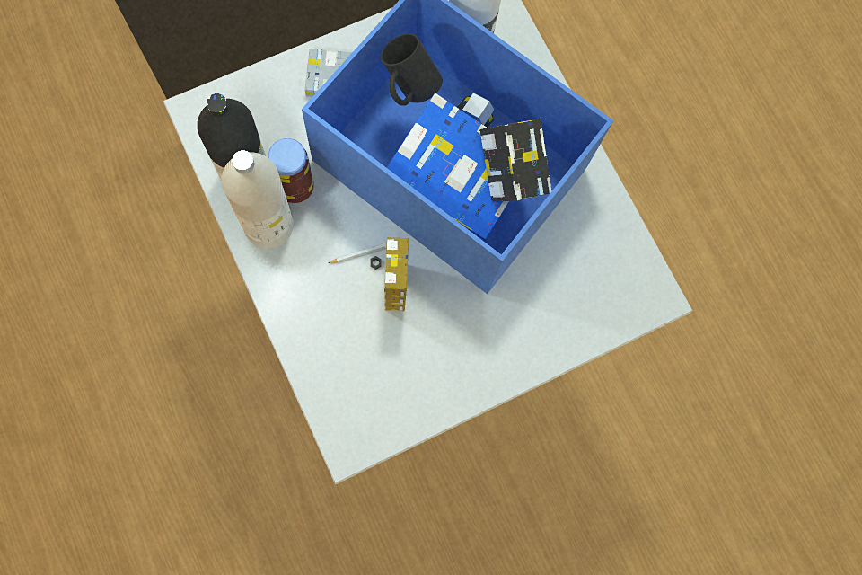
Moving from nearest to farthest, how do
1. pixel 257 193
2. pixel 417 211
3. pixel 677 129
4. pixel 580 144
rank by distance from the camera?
pixel 257 193 → pixel 417 211 → pixel 580 144 → pixel 677 129

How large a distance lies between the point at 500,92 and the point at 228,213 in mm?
531

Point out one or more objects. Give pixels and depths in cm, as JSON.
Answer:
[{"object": "pencil", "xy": [359, 252], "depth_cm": 164.5}]

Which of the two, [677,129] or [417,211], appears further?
[677,129]

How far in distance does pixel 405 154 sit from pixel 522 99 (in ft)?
0.832

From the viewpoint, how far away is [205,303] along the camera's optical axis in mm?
2550

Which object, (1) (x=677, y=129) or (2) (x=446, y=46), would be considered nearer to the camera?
(2) (x=446, y=46)

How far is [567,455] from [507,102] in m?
1.155

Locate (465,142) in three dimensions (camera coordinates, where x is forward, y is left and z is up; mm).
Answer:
(1533, -57, 239)

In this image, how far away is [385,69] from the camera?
1.684 m

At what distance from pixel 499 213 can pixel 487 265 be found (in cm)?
9.7

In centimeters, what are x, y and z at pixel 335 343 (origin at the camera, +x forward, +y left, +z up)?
(161.3, 16.6, -9.7)

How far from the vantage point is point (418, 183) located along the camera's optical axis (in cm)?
152.8

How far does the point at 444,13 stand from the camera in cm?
156.3

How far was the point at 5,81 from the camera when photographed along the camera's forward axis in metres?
2.676

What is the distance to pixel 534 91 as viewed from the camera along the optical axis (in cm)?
157.7

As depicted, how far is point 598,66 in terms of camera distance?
9.108 feet

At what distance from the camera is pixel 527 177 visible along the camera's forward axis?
1473mm
